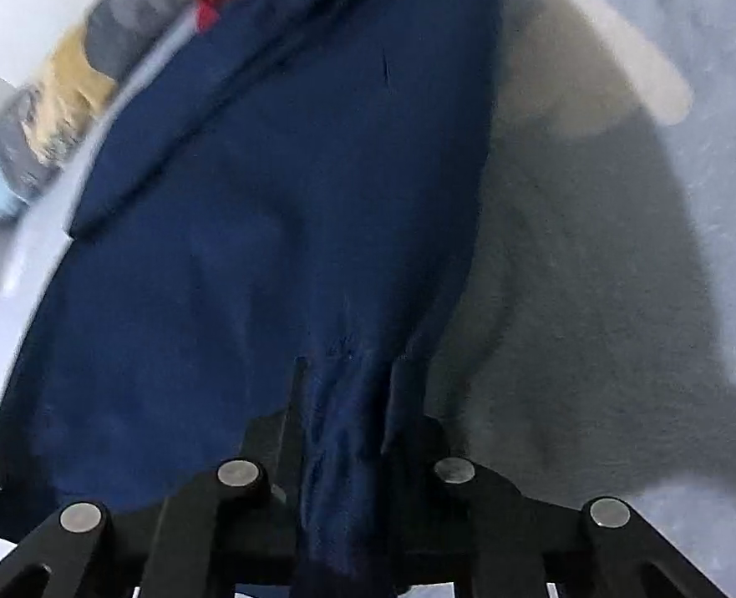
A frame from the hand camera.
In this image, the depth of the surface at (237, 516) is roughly 3.0 inches.
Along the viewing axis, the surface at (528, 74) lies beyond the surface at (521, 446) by 1.9 inches.
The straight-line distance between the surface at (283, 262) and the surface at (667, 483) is 7.8 inches.
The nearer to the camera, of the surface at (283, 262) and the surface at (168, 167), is the surface at (283, 262).
